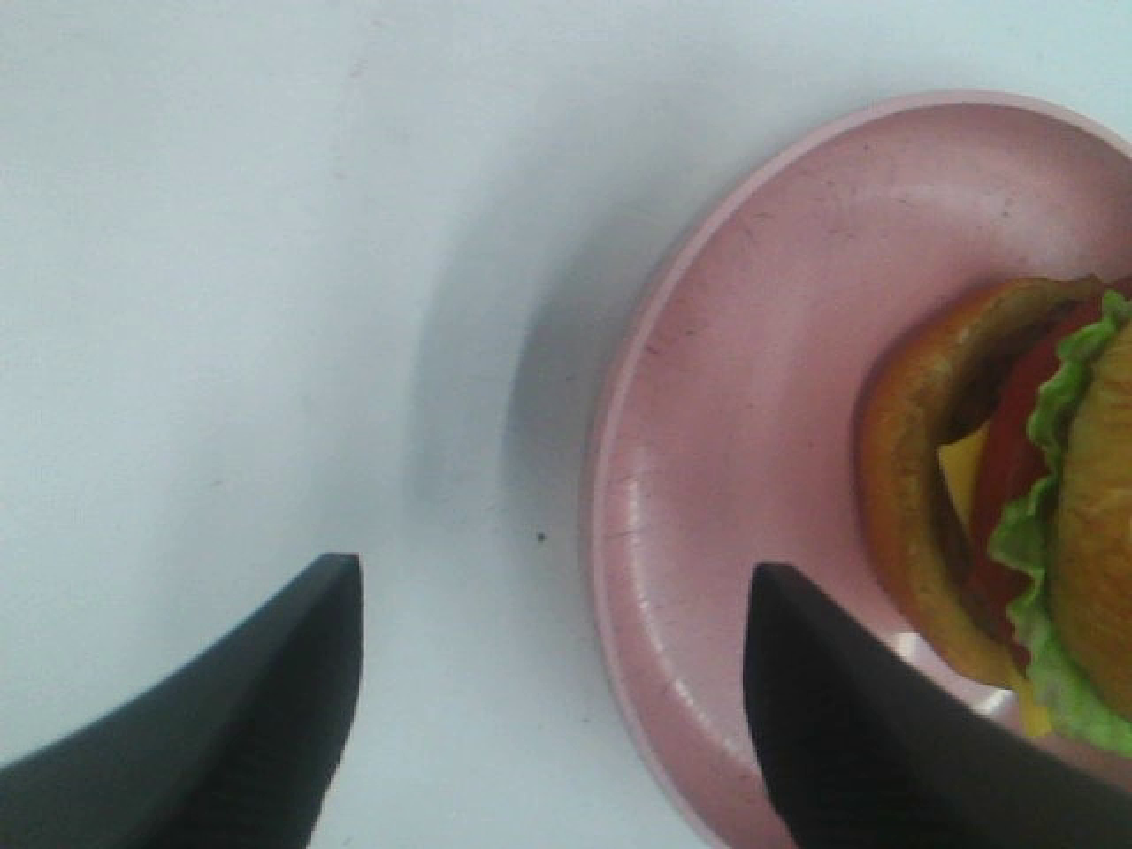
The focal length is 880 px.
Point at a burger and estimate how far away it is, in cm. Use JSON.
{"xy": [1044, 529], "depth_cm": 17.8}
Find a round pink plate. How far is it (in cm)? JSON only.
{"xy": [745, 443], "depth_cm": 21.5}
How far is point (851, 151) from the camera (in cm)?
20.1
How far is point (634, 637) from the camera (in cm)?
20.9
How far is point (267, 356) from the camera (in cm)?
18.6
